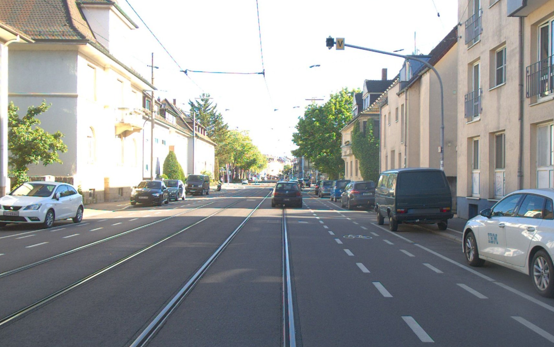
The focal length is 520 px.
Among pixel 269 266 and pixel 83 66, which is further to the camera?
pixel 83 66

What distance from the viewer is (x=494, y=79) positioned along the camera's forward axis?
57.3 feet

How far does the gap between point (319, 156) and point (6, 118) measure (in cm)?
4554

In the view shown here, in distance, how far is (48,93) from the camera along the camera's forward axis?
29.1 meters

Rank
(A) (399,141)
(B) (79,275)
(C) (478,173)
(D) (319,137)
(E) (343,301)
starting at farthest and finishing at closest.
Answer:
(D) (319,137) > (A) (399,141) > (C) (478,173) > (B) (79,275) > (E) (343,301)

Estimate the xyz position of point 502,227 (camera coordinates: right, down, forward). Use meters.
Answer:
(3.70, 0.85, 8.50)

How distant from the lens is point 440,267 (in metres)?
9.63

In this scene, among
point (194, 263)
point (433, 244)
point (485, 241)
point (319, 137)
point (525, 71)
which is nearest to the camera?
point (485, 241)

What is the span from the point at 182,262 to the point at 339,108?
184ft

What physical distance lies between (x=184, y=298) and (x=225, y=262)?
2770 mm

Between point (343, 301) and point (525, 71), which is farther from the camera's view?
point (525, 71)

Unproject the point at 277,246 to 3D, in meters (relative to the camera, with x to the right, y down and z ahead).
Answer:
(0.00, 1.63, 12.25)

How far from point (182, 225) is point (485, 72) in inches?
468

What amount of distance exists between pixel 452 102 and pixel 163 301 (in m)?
23.8

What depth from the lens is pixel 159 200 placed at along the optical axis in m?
31.3

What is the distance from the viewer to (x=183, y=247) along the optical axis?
39.4 ft

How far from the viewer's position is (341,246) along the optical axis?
12.4m

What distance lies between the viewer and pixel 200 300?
684 cm

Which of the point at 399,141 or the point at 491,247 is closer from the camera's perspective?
the point at 491,247

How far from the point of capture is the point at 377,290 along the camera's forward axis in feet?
24.2

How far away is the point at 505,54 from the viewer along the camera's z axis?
1711 centimetres

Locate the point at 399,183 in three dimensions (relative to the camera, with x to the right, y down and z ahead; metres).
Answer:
(3.75, 0.28, 15.87)

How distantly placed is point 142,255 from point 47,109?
17.5 meters
